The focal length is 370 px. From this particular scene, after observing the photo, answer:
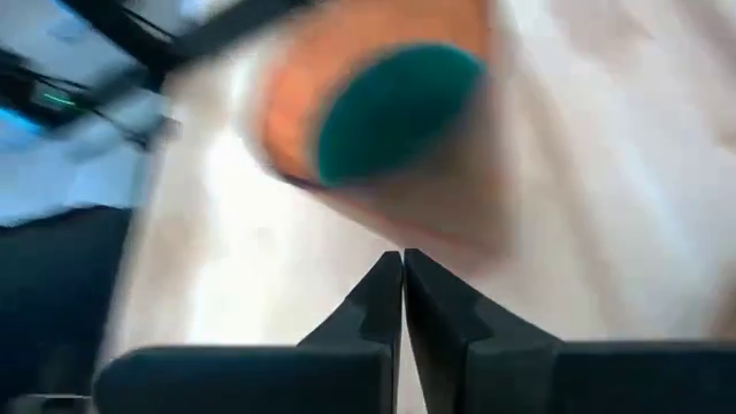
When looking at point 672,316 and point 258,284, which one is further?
point 258,284

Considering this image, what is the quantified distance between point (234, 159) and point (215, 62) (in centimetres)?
15.6

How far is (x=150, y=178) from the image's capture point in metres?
0.399

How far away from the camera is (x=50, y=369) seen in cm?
32.3

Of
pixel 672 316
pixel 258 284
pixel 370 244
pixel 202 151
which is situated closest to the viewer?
pixel 672 316

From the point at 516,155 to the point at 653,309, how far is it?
115 mm

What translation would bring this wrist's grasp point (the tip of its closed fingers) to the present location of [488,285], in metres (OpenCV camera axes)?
(0.062, 0.029, 0.114)

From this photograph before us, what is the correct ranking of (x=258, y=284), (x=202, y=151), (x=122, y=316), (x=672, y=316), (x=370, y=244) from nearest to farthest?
1. (x=672, y=316)
2. (x=370, y=244)
3. (x=258, y=284)
4. (x=122, y=316)
5. (x=202, y=151)

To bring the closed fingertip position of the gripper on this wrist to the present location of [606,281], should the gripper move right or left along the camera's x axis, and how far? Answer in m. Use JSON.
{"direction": "right", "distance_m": 0.118}

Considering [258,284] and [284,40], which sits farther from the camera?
[284,40]

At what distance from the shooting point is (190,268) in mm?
324

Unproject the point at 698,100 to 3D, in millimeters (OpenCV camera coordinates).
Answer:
(194, -62, 217)

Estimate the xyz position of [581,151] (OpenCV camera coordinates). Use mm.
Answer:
(134, -35, 232)

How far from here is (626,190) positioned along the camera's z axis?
0.214m

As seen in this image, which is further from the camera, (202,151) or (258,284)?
(202,151)

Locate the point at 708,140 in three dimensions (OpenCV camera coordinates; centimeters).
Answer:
(19.0, -3.7, 20.7)

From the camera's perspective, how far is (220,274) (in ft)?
1.011

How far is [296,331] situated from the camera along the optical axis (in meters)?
0.261

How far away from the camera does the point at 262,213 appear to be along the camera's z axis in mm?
316

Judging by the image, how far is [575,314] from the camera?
0.654 feet

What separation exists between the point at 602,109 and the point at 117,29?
1.759 feet

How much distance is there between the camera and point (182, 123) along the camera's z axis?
0.415 m

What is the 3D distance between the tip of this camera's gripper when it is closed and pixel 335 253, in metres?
0.168

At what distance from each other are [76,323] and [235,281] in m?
0.188

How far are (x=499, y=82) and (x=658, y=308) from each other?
0.575 feet

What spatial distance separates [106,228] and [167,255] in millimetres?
112

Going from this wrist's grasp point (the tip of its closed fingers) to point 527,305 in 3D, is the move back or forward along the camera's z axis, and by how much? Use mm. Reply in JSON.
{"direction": "forward", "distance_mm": 101}
